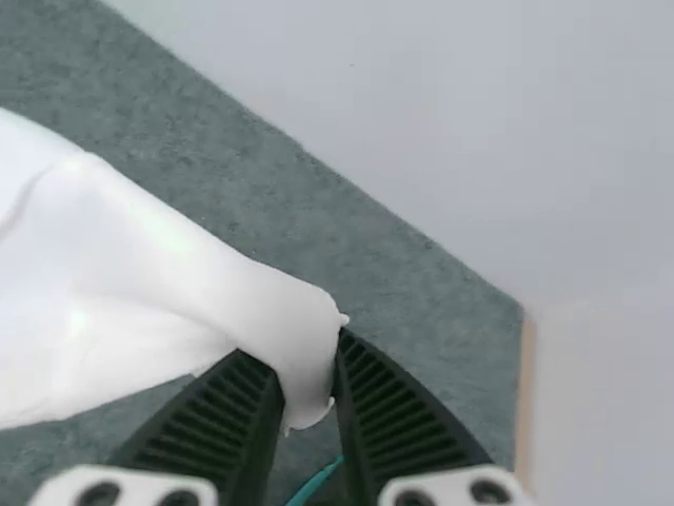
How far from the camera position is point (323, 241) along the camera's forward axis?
48.6 cm

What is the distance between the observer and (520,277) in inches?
23.61

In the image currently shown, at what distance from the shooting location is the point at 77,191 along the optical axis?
11.2 centimetres

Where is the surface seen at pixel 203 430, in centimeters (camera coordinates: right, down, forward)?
(-2.7, 3.3, 8.9)

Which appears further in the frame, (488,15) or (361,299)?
(361,299)

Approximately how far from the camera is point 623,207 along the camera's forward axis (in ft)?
1.567

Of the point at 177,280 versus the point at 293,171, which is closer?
the point at 177,280

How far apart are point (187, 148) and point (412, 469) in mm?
408

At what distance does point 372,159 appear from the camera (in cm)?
50.9

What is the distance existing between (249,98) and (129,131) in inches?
4.99

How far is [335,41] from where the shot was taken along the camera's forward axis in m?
0.420

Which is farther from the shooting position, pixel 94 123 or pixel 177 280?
pixel 94 123

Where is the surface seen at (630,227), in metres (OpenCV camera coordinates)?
(0.293, -0.027, 0.494)

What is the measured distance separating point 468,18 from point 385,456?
1.244 feet

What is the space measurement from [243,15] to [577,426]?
56.0cm

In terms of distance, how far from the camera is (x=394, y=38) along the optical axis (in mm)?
405

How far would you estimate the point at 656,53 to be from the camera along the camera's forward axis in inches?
14.19
